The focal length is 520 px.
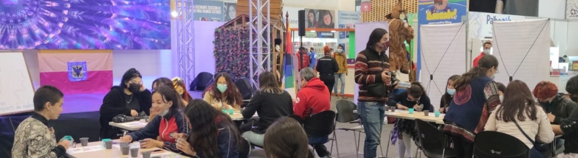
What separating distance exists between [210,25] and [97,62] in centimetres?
253

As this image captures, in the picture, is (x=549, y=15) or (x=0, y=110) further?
(x=549, y=15)

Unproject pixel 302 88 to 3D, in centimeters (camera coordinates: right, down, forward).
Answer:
(14, 10, 538)

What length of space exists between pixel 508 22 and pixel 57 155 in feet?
21.4

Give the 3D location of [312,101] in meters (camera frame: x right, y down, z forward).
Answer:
(0.23, 0.23, 5.23)

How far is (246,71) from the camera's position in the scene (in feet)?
33.6

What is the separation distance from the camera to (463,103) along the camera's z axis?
4.18 metres

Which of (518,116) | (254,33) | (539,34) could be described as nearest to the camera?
(518,116)

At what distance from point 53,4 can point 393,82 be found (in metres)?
6.63

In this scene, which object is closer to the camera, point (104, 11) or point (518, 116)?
point (518, 116)

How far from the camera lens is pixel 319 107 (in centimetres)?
526

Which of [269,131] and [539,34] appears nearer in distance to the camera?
[269,131]

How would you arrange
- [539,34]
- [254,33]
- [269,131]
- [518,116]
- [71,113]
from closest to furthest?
[269,131], [518,116], [539,34], [71,113], [254,33]

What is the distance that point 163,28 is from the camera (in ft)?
34.4

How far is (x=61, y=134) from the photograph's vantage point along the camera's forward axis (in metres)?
6.88

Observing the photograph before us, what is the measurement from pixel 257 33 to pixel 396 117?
15.5 feet

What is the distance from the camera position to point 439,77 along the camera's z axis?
854 cm

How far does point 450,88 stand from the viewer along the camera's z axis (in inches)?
211

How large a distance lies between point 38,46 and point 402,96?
248 inches

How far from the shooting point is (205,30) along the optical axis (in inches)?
439

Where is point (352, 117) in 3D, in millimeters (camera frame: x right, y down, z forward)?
(755, 454, 6261)

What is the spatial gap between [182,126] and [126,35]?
6.84 meters

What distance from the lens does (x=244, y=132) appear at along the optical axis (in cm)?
523
